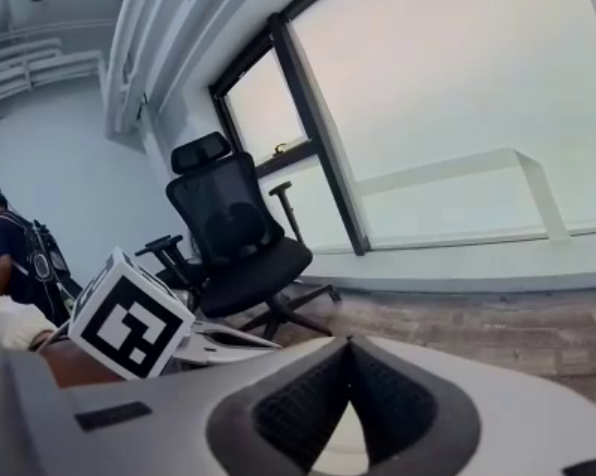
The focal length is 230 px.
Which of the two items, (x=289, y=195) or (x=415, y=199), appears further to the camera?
(x=289, y=195)

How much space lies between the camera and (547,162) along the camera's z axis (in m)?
0.623

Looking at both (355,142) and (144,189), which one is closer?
(355,142)

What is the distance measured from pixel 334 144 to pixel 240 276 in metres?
0.978

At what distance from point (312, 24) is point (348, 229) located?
1390 mm

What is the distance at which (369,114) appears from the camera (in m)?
1.156

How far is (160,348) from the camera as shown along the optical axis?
14.6 cm

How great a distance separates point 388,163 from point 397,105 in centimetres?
34.4

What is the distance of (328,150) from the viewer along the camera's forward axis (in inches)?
53.90

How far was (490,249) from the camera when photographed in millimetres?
923

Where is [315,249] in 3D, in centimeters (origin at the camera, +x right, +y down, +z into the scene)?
(14.9, 10.0, 199.5)

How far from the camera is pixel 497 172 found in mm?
820

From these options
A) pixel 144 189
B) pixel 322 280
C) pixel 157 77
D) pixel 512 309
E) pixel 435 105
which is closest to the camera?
pixel 512 309

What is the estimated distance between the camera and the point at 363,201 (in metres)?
1.473

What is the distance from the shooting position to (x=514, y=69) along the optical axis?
1.818 feet

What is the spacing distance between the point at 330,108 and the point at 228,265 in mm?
1151

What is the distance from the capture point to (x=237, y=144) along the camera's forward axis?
2035mm

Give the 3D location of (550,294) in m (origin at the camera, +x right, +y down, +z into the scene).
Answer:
(1.032, 0.261, 0.572)

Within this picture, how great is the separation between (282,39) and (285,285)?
146.9cm

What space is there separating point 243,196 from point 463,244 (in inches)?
52.40

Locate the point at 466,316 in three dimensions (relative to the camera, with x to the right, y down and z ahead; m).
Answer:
(0.700, 0.352, 0.767)

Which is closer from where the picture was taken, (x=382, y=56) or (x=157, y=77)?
(x=382, y=56)

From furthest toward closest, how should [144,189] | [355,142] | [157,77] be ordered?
[144,189] → [157,77] → [355,142]
